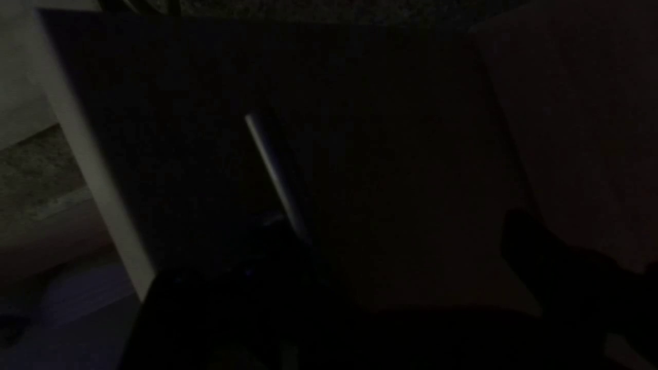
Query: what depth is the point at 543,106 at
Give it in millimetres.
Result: 402 millimetres
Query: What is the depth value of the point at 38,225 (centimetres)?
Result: 52.7 centimetres
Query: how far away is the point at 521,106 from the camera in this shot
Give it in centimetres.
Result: 40.6 centimetres
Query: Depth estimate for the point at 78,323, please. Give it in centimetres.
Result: 59.1 centimetres
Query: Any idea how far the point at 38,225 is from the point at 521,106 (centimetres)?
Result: 64.1 centimetres
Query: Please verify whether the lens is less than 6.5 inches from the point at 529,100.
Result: no
